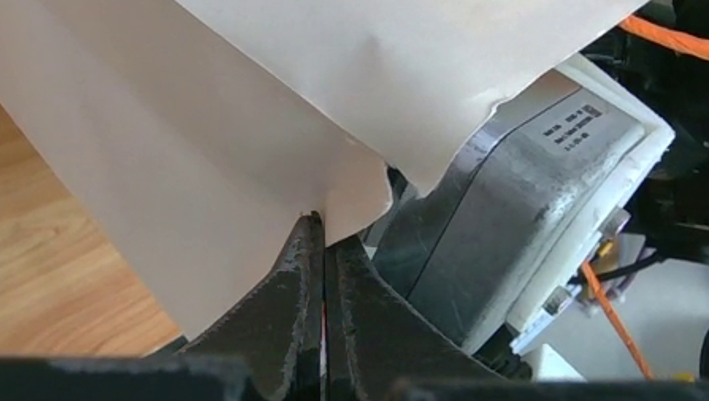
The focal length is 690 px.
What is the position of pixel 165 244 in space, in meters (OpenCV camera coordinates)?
(-0.048, 0.011, 0.173)

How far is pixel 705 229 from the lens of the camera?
24.1cm

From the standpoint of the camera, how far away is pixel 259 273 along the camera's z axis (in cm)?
15.0

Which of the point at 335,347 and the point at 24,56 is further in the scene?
the point at 24,56

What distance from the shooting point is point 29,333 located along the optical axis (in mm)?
318

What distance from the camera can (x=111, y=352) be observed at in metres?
0.345

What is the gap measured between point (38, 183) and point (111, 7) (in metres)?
0.209

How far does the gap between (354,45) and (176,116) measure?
0.047 metres

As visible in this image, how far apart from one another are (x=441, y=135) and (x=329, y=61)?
0.074 feet

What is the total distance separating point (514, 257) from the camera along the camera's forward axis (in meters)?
0.110

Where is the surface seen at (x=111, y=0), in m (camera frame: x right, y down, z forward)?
(-0.048, -0.040, 0.132)

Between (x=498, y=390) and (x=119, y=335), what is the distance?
342mm

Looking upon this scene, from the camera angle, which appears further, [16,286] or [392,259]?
[16,286]

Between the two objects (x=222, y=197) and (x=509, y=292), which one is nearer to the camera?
(x=509, y=292)

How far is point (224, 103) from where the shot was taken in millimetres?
127

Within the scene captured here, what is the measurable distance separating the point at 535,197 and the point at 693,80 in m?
0.094

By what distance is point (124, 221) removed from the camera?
18.2cm

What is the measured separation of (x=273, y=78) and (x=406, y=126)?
0.079 ft

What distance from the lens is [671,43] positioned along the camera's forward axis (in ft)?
0.531

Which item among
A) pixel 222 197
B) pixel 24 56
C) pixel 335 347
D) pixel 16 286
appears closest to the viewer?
pixel 335 347

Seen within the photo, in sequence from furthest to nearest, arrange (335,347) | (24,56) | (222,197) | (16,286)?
(16,286), (24,56), (222,197), (335,347)

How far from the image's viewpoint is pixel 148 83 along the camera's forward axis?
140 mm

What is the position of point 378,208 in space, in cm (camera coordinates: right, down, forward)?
(0.4, 0.1, 11.7)
